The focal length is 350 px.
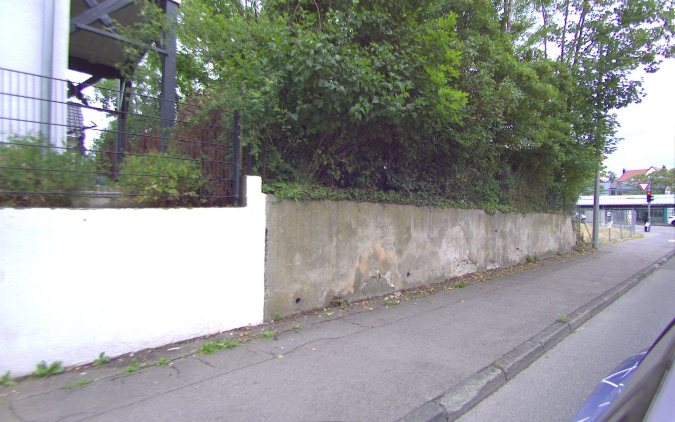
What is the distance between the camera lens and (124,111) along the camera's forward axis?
8.06m

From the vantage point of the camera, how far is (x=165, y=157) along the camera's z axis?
4.02m

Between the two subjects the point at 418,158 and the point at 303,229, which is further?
the point at 418,158

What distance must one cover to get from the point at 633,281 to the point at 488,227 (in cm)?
297

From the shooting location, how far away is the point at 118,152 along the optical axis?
7.98m

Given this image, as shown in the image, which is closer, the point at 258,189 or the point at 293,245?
the point at 258,189

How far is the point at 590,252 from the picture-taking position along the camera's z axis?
12.1m

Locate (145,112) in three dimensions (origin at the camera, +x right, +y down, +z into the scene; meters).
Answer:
(-1.94, -0.94, 3.61)

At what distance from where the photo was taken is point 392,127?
218 inches

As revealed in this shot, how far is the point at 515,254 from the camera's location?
9323 millimetres

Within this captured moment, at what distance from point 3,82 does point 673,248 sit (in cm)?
1970

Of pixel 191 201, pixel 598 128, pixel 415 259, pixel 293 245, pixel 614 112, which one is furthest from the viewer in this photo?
pixel 598 128

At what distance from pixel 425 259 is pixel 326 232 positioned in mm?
2522

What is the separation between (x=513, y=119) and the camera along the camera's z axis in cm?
955

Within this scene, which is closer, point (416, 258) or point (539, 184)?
point (416, 258)

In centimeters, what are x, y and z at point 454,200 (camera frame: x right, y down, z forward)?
(261, -13, 748)

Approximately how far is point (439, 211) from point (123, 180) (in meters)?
5.50

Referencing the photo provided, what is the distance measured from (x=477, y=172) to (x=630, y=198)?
201ft

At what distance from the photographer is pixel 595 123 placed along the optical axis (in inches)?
477

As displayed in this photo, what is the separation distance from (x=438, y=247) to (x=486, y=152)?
297 centimetres

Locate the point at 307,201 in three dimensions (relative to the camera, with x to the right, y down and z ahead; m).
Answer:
(-0.35, -0.08, 4.84)

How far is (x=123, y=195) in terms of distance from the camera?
12.9 ft

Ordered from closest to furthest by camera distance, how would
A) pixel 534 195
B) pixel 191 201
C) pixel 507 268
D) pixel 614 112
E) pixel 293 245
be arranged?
1. pixel 191 201
2. pixel 293 245
3. pixel 507 268
4. pixel 534 195
5. pixel 614 112
